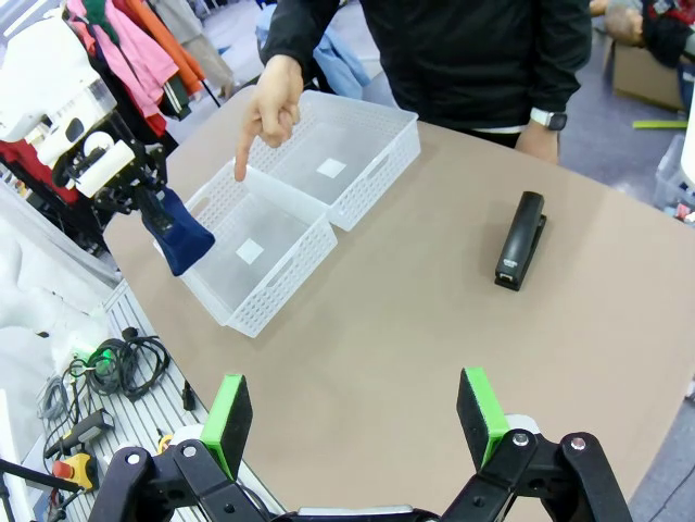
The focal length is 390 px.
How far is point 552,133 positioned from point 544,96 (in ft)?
0.238

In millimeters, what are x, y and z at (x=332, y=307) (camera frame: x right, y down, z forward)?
(-21, 52, 541)

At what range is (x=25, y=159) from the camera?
1.449 meters

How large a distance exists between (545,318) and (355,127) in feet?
1.585

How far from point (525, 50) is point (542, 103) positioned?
0.096 m

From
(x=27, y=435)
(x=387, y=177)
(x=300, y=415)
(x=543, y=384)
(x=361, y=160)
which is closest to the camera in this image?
(x=543, y=384)

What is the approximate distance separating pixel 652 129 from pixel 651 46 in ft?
1.442

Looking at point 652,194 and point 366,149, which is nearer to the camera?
point 366,149

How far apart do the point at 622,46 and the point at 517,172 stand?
171.1cm

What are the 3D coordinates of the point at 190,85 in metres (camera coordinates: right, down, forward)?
(-0.830, -0.966, 1.807)

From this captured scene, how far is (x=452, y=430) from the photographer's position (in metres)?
0.399

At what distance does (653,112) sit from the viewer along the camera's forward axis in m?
1.530

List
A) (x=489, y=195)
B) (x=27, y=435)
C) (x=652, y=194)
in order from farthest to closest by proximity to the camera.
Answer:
(x=27, y=435) → (x=652, y=194) → (x=489, y=195)

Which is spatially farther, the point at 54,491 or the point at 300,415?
the point at 54,491

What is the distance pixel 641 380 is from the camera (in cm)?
33.9

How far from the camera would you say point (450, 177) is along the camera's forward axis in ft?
1.916

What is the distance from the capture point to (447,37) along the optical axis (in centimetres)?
54.7

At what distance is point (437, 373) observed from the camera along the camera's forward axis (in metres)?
0.440

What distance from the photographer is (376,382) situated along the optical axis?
0.461 metres

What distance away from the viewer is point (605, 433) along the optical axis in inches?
12.96

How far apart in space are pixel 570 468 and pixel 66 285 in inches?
86.24

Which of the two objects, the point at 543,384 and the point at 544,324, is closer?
the point at 543,384

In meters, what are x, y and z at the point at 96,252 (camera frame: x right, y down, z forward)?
(-1.873, -0.122, 2.515)
